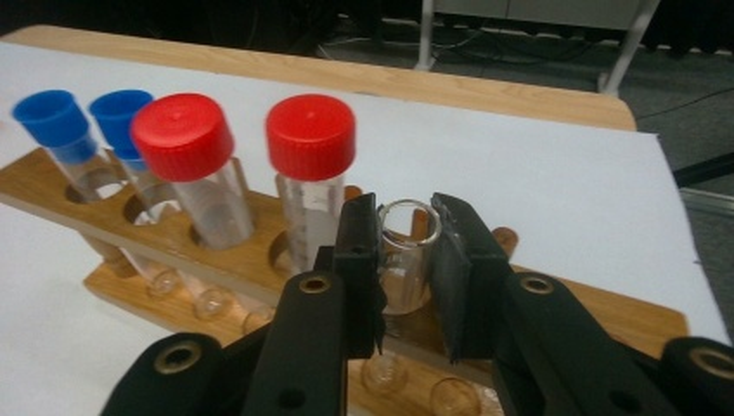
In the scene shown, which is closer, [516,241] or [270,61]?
[516,241]

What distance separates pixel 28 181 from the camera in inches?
5.66

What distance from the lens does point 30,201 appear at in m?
0.14

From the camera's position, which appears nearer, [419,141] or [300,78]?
[419,141]

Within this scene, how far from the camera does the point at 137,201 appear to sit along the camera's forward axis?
0.14 meters

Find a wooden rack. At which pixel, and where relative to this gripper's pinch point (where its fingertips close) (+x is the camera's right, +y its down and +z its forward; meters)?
[78,186], offset (-0.109, -0.016, 0.017)

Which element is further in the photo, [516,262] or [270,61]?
[270,61]

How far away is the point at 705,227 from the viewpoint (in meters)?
1.02

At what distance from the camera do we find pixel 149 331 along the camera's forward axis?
19.1 centimetres

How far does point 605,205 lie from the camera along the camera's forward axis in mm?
241

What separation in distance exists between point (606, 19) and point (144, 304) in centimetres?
167.4

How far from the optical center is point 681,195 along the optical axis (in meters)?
1.07

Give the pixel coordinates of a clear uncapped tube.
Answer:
(404,264)

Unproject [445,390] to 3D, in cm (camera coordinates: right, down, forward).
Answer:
(3.2, 7.4, 15.1)

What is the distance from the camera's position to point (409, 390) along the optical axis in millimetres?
152

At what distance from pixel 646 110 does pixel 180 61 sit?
1608mm

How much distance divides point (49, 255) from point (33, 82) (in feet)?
0.89

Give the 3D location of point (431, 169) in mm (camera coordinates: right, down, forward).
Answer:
(48, -29, 271)

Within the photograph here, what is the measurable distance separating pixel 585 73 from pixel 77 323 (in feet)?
6.22
